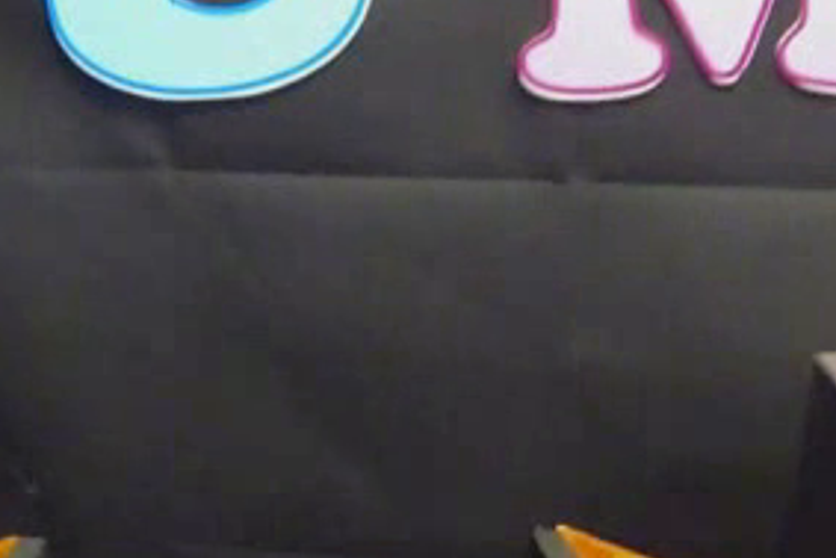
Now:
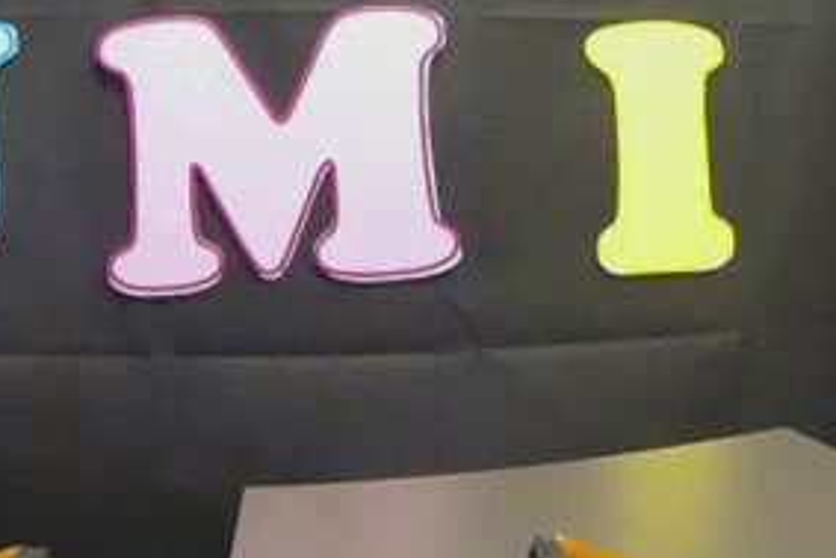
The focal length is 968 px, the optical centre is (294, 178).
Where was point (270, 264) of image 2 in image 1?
[724, 64]
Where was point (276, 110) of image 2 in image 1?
out of view
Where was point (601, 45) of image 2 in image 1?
out of view
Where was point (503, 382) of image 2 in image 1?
out of view
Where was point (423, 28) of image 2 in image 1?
out of view
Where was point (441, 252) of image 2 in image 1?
out of view
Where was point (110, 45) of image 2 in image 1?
out of view
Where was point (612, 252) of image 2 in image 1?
out of view
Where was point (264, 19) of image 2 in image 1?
out of view
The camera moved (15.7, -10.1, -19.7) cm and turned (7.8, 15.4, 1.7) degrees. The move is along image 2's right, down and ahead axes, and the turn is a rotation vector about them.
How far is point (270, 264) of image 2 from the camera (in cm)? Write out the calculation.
In image 1: (724, 64)
Lens distortion: too large to triangulate
Depth ~ 95.3 cm
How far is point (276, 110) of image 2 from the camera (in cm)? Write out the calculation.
In image 1: out of view, so can't triangulate
Depth ~ 96.3 cm
